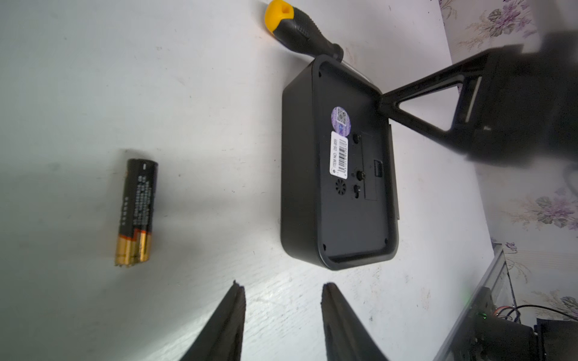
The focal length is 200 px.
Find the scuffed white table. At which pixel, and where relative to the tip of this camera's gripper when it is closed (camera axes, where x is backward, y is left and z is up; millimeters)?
(187, 93), offset (-37, 64, 102)

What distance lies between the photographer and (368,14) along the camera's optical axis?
0.287 m

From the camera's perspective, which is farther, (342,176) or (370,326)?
(370,326)

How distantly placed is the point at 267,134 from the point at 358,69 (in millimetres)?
168

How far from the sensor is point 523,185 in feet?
1.664

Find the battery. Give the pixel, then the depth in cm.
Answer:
(135, 212), 9.9 cm

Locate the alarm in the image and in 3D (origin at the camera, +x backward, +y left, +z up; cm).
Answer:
(337,174), at (-15.0, -3.9, 0.2)

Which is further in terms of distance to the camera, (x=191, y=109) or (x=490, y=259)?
(x=490, y=259)

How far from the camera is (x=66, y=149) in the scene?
0.097m

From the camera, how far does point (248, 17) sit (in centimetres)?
16.8

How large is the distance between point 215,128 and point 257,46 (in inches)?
3.20

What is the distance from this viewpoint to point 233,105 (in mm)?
149

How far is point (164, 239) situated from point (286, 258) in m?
0.086

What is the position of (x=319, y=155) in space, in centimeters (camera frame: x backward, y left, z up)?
(-13.7, -2.3, 1.4)

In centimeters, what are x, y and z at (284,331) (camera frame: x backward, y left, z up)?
(-15.0, 0.1, -10.7)

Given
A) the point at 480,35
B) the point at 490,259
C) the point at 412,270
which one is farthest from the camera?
the point at 480,35

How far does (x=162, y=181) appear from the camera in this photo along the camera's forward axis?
0.388 feet

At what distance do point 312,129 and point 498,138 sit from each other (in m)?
0.108

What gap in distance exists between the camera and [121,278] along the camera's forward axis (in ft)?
0.337

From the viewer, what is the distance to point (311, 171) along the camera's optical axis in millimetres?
136
